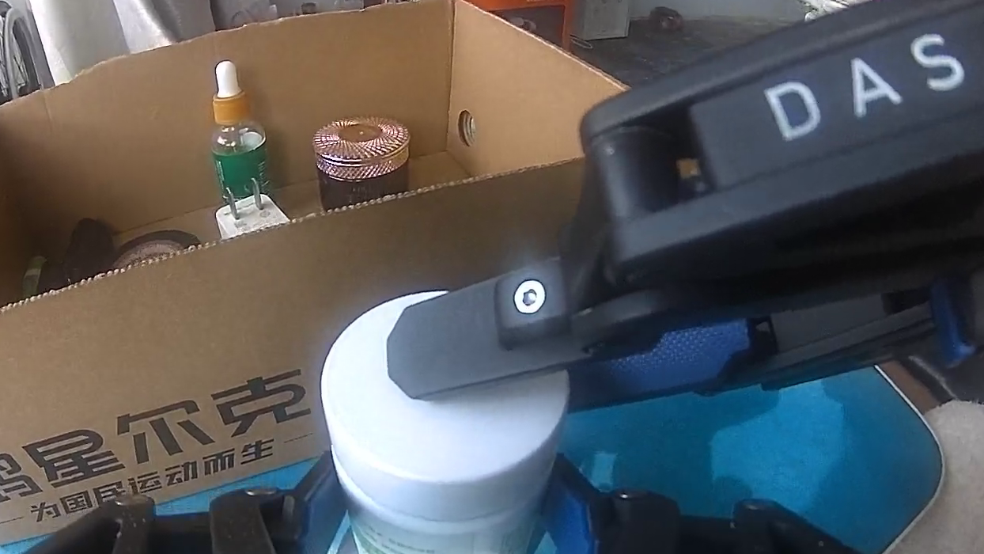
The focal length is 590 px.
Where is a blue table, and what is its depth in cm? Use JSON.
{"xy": [792, 460], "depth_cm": 23.0}
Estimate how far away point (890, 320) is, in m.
0.10
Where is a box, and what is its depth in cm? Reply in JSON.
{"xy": [120, 340], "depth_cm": 15.3}
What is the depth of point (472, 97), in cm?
35.7
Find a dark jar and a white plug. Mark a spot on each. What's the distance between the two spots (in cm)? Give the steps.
Dark jar: at (362, 166), depth ≈ 32.5 cm
White plug: at (251, 214), depth ≈ 27.1 cm
Offset across the image ≈ 5.9 cm
Depth offset = 32.5 - 27.1 = 5.4 cm
Distance = sqrt(offset across the image^2 + depth offset^2) = sqrt(5.9^2 + 5.4^2) = 8.0 cm
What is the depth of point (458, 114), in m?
0.38
